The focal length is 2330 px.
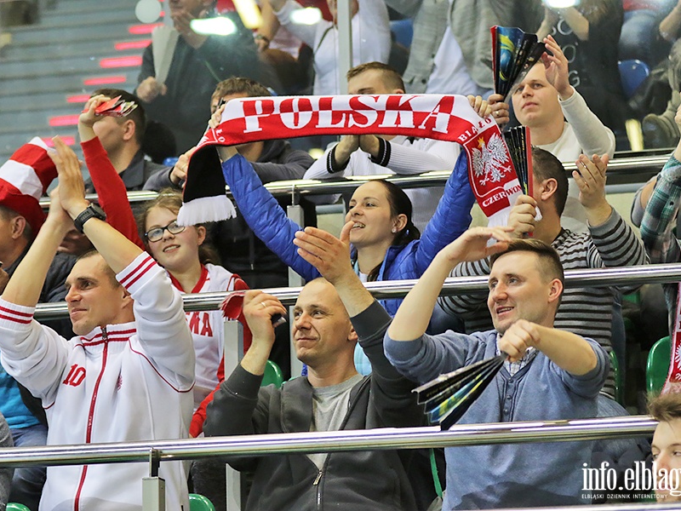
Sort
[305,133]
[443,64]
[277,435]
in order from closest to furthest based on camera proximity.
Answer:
[277,435] < [305,133] < [443,64]

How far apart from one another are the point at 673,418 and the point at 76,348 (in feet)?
8.04

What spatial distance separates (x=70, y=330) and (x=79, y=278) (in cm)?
122

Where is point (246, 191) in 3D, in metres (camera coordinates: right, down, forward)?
(-0.32, -0.22, 8.02)

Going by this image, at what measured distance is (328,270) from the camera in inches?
241

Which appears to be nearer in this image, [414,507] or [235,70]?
[414,507]

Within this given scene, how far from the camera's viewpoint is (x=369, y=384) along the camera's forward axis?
6.54 meters

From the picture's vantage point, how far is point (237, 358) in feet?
21.6

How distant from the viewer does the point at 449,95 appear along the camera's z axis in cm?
770

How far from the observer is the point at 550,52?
8.87 m

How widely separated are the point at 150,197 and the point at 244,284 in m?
1.45

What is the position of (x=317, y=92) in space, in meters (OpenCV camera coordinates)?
(-0.10, -0.74, 10.58)

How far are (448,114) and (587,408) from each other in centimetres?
205

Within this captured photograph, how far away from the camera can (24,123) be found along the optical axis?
11831 mm

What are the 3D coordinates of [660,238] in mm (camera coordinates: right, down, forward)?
(1003, -52, 7308)

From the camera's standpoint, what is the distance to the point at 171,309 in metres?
6.47

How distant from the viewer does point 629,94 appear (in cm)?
996

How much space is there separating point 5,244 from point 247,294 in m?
2.35

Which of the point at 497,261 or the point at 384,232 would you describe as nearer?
the point at 497,261

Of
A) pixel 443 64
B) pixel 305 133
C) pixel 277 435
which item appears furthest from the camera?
pixel 443 64

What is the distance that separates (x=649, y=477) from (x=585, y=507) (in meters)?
1.05

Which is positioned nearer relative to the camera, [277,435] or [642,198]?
[277,435]

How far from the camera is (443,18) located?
10494mm
